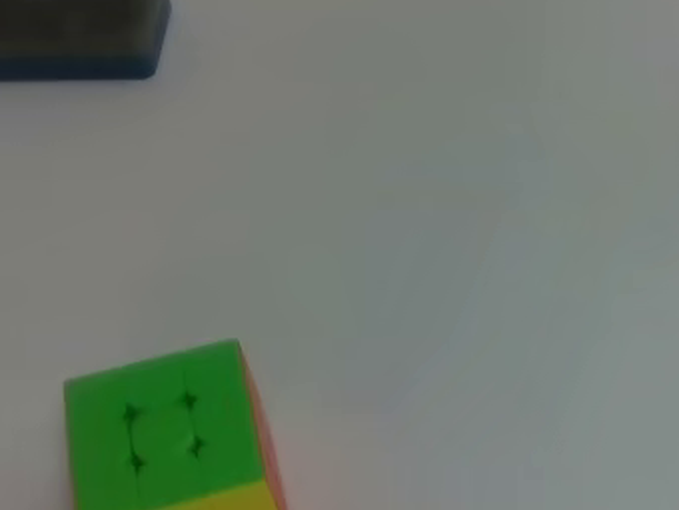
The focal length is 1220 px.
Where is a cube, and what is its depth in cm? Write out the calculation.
Location: (174, 471)
Edges: (74, 499), (271, 450)
Size in pixels = sqrt((271 - 74)^2 + (499 - 450)^2) = 203 px
Actual size: about 5.5 cm
Distance from the camera = focal length * actual size / size in pixels = 1220 * 5.5 / 203 = 33.1 cm
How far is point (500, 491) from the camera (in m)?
0.411
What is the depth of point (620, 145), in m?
0.508
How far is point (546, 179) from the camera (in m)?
0.497
